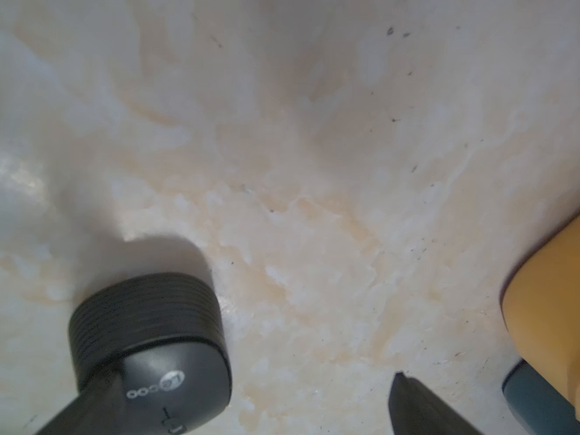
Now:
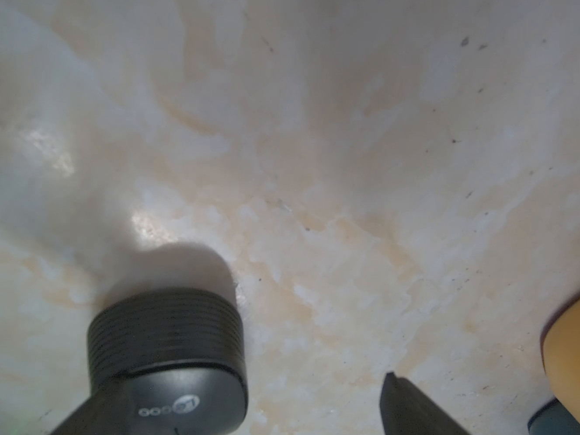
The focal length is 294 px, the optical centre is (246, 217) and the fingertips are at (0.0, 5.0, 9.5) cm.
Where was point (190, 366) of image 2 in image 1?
[172, 341]
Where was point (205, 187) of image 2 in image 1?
[171, 176]
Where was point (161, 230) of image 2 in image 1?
[132, 220]
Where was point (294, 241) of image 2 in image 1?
[260, 223]
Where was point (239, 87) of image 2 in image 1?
[194, 81]
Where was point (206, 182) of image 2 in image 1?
[171, 171]
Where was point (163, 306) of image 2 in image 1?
[141, 292]
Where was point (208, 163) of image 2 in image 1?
[172, 153]
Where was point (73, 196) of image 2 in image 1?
[44, 192]
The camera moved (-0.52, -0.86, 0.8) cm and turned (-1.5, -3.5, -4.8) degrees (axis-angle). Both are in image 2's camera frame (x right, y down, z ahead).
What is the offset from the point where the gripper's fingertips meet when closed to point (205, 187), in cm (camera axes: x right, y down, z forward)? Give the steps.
Match in image 1: (171, 176)
Lens distortion: small
Corrected for the turn = (171, 176) rotated by (1.5, 3.5, 4.8) degrees = (194, 163)
Shift in y = 163 − 187 = -24 px
Pixels from centre = 163 − 217 = -54 px
Depth = (focal length × move down − pixels from centre × move ahead) ÷ shift = (294 × (-0.86) − (-54) × 0.8) ÷ (-24) = (-252.84 − (-43.2)) ÷ (-24) = -209.64 ÷ (-24) = 8.7 cm
Right of the camera = (x − centre x) × depth ÷ focal length = (205 − 246) × 8.7 ÷ 294 = -1.2 cm
Down from the camera = (y − centre y) × depth ÷ focal length = (187 − 217) × 8.7 ÷ 294 = -0.9 cm
From the fingertips = (right, down, depth) − fingertips = (-1.2, -0.9, 8.7) − (0.0, 5.0, 9.5) = (-1.2, -5.9, -0.8) cm
Between the fingers? no
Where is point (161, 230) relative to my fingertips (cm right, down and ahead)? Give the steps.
Match in image 1: (132, 220)
Lens distortion: small
Corrected for the turn = (132, 220) rotated by (1.5, 3.5, 4.8) degrees = (153, 204)
Shift in y = 204 − 230 = -26 px
Pixels from centre = 204 − 217 = -13 px
Depth = (focal length × move down − pixels from centre × move ahead) ÷ shift = (294 × (-0.86) − (-13) × 0.8) ÷ (-26) = (-252.84 − (-10.4)) ÷ (-26) = -242.44 ÷ (-26) = 9.3 cm
Right of the camera = (x − centre x) × depth ÷ focal length = (161 − 246) × 9.3 ÷ 294 = -2.7 cm
Down from the camera = (y − centre y) × depth ÷ focal length = (230 − 217) × 9.3 ÷ 294 = 0.4 cm
From the fingertips = (right, down, depth) − fingertips = (-2.7, 0.4, 9.3) − (0.0, 5.0, 9.5) = (-2.7, -4.6, -0.2) cm
Between the fingers? no
